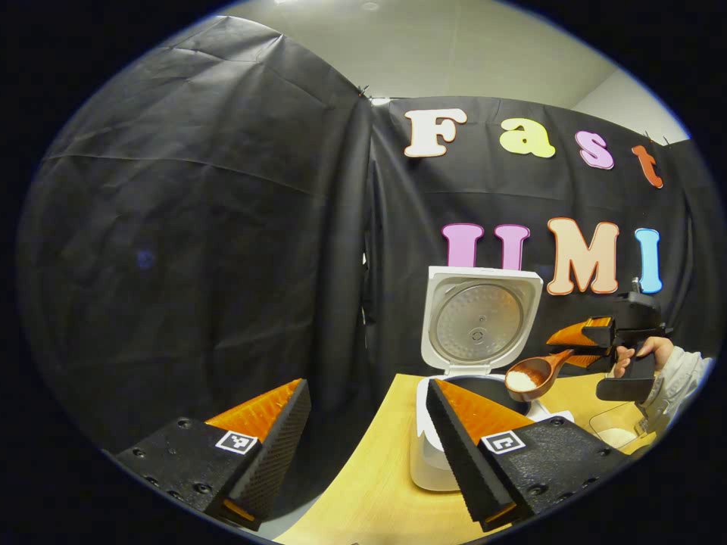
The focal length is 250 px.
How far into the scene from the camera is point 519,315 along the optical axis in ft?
1.329

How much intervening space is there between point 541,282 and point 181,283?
2.107 ft

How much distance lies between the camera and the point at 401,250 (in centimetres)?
88.4

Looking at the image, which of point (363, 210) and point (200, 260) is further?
point (363, 210)

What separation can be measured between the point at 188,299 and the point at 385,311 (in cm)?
68.0

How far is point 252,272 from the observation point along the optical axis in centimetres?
47.1

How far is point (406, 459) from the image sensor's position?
33.3cm

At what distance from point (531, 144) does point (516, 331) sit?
2.684ft

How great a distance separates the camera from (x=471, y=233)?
79.6 cm

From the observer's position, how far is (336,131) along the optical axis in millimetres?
705

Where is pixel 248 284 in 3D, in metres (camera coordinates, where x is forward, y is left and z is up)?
(0.463, 0.238, -0.027)

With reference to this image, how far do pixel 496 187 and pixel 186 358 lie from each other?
1043 mm

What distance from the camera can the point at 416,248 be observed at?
0.885 meters

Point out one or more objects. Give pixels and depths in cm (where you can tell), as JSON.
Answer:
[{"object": "wooden spoon", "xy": [528, 376], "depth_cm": 32.1}, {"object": "white rice cooker", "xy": [432, 454]}]

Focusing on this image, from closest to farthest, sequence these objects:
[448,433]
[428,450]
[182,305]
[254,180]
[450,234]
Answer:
[448,433] < [428,450] < [182,305] < [254,180] < [450,234]

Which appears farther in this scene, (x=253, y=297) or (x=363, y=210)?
(x=363, y=210)

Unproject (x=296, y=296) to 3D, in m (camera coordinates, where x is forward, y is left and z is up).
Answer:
(0.603, 0.172, -0.069)

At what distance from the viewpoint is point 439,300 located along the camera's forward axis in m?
0.440
